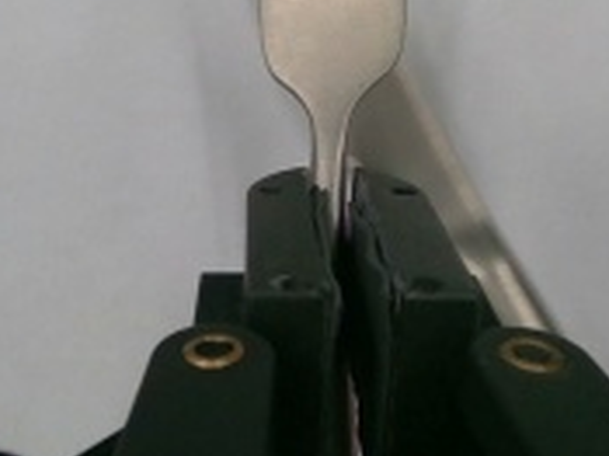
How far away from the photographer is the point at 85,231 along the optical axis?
0.142m

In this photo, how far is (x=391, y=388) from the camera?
74 mm

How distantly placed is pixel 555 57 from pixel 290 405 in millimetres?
108

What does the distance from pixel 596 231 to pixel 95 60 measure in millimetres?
105

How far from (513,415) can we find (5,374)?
0.098 m

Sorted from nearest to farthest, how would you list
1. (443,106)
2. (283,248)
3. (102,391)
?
(283,248) < (102,391) < (443,106)

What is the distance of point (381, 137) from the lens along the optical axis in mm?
147

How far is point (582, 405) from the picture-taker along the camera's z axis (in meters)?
0.064

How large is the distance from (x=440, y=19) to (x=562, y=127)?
34mm

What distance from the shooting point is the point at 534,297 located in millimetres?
133

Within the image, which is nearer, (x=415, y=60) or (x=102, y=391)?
(x=102, y=391)

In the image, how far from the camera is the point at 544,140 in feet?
0.483

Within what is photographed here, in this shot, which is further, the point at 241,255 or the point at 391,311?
the point at 241,255

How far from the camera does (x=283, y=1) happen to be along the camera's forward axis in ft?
0.388

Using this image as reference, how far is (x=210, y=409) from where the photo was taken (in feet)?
0.204

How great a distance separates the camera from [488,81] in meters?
0.153

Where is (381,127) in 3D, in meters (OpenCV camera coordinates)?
(0.015, -0.020, 0.149)

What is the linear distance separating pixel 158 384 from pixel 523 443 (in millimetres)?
30

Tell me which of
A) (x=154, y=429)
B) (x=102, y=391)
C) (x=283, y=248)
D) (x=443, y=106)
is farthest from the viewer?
(x=443, y=106)

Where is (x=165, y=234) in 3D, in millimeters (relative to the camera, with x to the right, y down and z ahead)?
(-26, 1, 141)

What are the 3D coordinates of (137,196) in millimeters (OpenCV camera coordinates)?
(-32, -6, 145)

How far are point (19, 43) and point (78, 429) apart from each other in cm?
8.6
